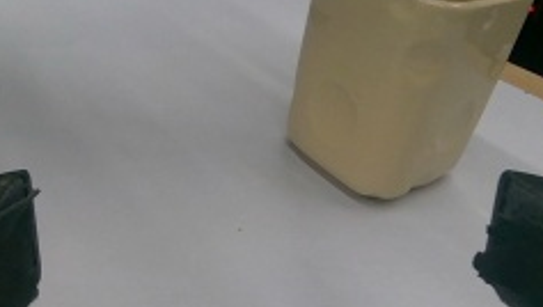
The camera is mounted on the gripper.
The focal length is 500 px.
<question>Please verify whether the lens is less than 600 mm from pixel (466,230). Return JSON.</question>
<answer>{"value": true}</answer>
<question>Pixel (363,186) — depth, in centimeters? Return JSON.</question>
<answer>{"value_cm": 26.3}</answer>
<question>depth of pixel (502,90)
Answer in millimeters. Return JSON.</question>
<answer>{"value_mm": 420}</answer>
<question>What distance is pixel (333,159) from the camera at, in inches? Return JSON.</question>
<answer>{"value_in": 10.7}</answer>
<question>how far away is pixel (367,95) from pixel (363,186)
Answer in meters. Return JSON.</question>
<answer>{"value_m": 0.051}</answer>
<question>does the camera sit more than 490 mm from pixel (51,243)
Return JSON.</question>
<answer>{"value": false}</answer>
